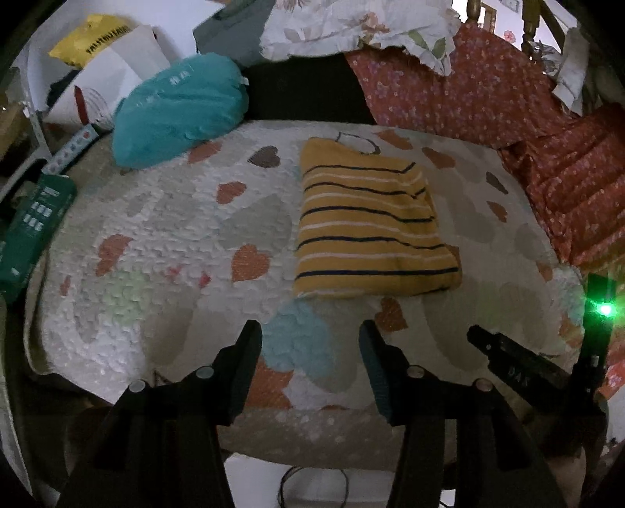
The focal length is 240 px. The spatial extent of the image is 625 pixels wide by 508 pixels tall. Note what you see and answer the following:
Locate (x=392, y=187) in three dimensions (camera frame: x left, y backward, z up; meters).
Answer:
(-0.115, -0.317, 0.108)

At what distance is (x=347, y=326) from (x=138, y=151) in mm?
574

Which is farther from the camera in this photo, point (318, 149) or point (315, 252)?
point (318, 149)

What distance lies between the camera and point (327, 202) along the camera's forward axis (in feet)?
0.97

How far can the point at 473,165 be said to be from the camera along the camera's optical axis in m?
0.48

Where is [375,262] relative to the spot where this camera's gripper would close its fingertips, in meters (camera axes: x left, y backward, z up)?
(-0.073, -0.136, 0.035)

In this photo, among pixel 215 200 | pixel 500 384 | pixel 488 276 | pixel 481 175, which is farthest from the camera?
pixel 481 175

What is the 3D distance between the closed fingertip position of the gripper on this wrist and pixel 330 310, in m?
0.15

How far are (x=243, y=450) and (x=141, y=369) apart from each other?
6.64 inches

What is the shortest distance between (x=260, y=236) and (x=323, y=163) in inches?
5.68

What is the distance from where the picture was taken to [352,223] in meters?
0.28

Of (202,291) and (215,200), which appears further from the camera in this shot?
(215,200)

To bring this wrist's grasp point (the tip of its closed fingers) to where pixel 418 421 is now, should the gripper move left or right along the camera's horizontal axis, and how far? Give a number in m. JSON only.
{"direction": "right", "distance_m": 0.031}

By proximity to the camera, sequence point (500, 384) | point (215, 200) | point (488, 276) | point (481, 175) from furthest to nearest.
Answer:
point (481, 175) > point (215, 200) > point (488, 276) > point (500, 384)

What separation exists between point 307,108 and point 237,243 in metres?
0.46

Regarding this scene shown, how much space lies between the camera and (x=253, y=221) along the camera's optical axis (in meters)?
0.37

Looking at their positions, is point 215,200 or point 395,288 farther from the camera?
point 215,200

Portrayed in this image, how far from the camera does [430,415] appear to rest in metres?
0.05

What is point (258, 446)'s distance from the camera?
0.22 metres

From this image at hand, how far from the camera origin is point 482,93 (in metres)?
0.41

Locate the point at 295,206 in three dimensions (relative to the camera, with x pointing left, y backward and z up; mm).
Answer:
(25, -384, 93)

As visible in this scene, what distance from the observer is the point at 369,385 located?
23.5 cm

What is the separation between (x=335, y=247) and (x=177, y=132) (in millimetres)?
465

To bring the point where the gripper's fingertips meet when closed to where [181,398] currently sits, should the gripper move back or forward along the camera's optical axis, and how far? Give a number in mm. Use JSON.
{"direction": "back", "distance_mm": 74}

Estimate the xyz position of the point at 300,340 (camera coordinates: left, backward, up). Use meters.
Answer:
(0.012, -0.263, -0.088)

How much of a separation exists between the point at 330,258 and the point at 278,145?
0.36m

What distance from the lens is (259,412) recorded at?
0.23 metres
